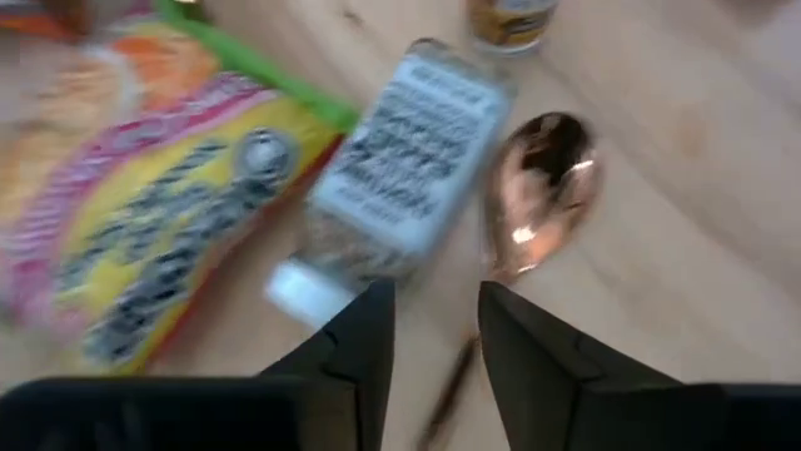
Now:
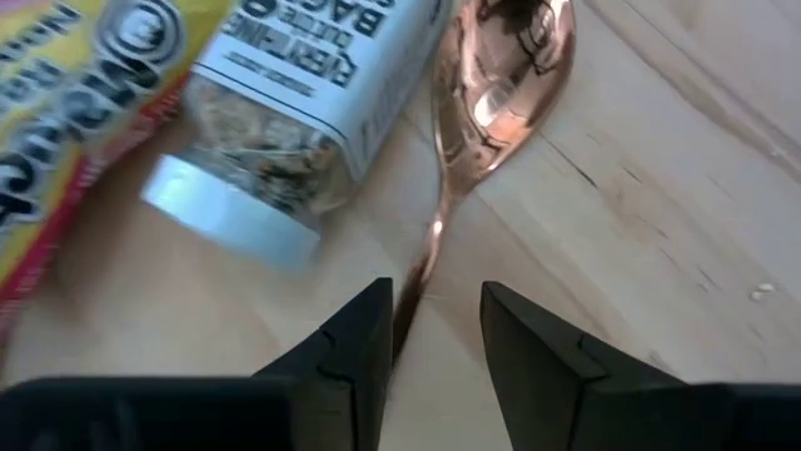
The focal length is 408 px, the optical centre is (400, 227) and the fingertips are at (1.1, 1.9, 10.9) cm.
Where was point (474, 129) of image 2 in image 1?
[517, 242]
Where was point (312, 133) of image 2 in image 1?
[397, 249]
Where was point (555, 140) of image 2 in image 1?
[583, 249]
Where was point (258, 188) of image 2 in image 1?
[353, 286]
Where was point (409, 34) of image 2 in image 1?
[473, 177]
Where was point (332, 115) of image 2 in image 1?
[413, 237]
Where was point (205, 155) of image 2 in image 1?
[313, 261]
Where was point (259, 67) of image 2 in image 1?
[358, 199]
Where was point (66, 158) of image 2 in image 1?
[207, 251]
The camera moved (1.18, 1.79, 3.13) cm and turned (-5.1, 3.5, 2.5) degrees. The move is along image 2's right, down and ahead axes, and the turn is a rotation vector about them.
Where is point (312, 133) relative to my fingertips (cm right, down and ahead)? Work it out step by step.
Match in image 1: (397, 249)
Lens distortion: small
Corrected for the turn = (397, 249) rotated by (5.1, -3.5, -2.5) degrees = (372, 213)
Disparity in y = 213 − 133 = 80 px
Pixels from centre = 213 − 227 = -14 px
Depth = (focal length × move down − pixels from centre × move ahead) ÷ disparity = (408 × 1.79 − (-14) × 3.13) ÷ 80 = (730.32 − (-43.82)) ÷ 80 = 774.14 ÷ 80 = 9.7 cm
Right of the camera = (x − centre x) × depth ÷ focal length = (312 − 400) × 9.7 ÷ 408 = -2.1 cm
Down from the camera = (y − centre y) × depth ÷ focal length = (133 − 227) × 9.7 ÷ 408 = -2.2 cm
From the fingertips = (right, down, depth) − fingertips = (-2.1, -2.2, 9.7) − (1.1, 1.9, 10.9) = (-3.2, -4.1, -1.2) cm
Between the fingers? no
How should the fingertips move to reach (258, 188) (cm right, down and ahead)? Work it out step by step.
Match in image 1: (353, 286)
Lens distortion: small
Corrected for the turn = (353, 286) rotated by (5.1, -3.5, -2.5) degrees = (330, 252)
Disparity in x = 330 − 258 = 72 px
Pixels from centre = 330 − 400 = -70 px
Depth = (focal length × move right − pixels from centre × move ahead) ÷ disparity = (408 × 1.18 − (-70) × 3.13) ÷ 72 = (481.44 − (-219.1)) ÷ 72 = 700.54 ÷ 72 = 9.7 cm
Right of the camera = (x − centre x) × depth ÷ focal length = (258 − 400) × 9.7 ÷ 408 = -3.4 cm
Down from the camera = (y − centre y) × depth ÷ focal length = (188 − 227) × 9.7 ÷ 408 = -0.9 cm
From the fingertips = (right, down, depth) − fingertips = (-3.4, -0.9, 9.7) − (1.1, 1.9, 10.9) = (-4.5, -2.8, -1.2) cm
Between the fingers? no
